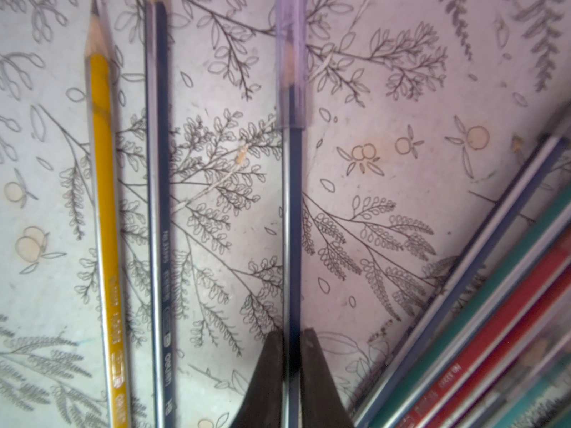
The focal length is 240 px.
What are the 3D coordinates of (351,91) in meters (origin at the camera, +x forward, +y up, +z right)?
(0.085, 0.041, 0.024)

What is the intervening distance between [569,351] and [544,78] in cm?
9.8

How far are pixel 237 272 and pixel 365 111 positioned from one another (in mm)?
74

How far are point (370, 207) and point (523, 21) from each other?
8.0cm

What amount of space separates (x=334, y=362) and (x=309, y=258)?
0.044 meters

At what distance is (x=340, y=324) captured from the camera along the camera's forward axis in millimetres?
98

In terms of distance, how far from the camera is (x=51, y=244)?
0.093 m

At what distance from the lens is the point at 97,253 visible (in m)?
0.087

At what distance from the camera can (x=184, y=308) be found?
0.319 ft

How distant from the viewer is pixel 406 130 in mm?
87

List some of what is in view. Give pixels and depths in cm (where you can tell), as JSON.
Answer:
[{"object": "clear cap", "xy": [291, 62]}, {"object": "blue pencil", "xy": [292, 229], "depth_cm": 9.0}]

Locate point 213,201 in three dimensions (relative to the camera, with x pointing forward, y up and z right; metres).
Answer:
(0.091, 0.004, -0.027)

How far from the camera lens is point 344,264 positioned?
0.309 feet

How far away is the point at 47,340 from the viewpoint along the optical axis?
0.325ft

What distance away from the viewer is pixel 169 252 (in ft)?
0.302
